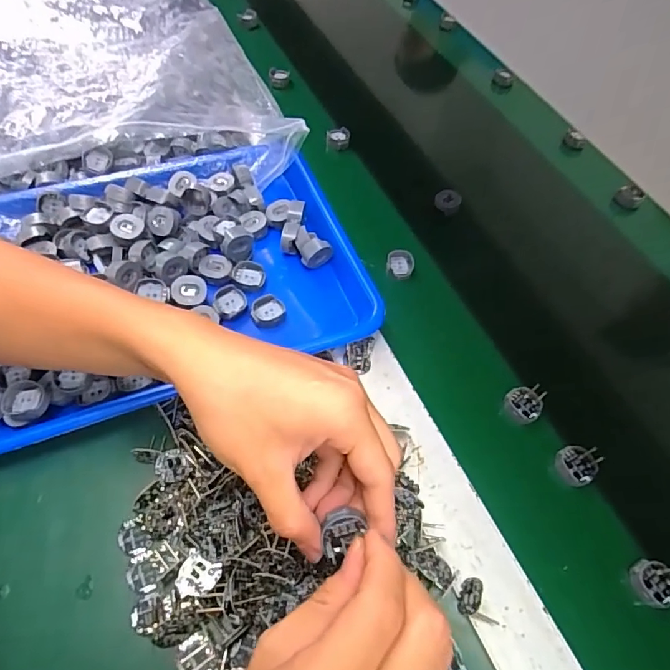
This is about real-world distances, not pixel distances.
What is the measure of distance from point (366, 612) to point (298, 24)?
1.289 meters

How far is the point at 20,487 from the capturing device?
1.086 feet

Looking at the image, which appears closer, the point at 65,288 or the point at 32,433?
the point at 65,288

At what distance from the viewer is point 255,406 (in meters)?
0.222

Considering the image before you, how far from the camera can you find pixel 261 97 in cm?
50.1

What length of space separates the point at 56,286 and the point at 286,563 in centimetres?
20.3

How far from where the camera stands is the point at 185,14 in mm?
603

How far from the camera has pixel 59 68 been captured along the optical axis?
1.677 feet

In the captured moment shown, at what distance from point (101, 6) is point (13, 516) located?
580mm

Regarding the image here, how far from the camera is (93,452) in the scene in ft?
1.140

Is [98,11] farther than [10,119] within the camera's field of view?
Yes

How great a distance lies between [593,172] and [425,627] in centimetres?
59.1

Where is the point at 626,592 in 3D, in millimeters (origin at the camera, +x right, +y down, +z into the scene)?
(209, 185, 347)

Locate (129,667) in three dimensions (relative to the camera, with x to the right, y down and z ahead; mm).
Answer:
(-124, 201, 291)

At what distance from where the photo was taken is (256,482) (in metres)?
0.226

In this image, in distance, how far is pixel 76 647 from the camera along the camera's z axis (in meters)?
0.291

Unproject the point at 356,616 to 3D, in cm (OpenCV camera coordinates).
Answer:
(0.8, 10.8, 18.4)

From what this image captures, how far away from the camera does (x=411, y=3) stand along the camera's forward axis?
0.768m

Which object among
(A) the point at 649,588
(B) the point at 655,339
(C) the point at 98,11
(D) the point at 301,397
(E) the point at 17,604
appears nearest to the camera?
(D) the point at 301,397

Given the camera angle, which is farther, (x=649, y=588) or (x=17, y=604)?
(x=649, y=588)

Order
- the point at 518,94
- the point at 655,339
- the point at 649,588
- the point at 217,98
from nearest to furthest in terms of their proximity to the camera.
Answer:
the point at 649,588
the point at 217,98
the point at 518,94
the point at 655,339

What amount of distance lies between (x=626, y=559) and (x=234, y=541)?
280mm

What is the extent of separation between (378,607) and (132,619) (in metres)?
0.192
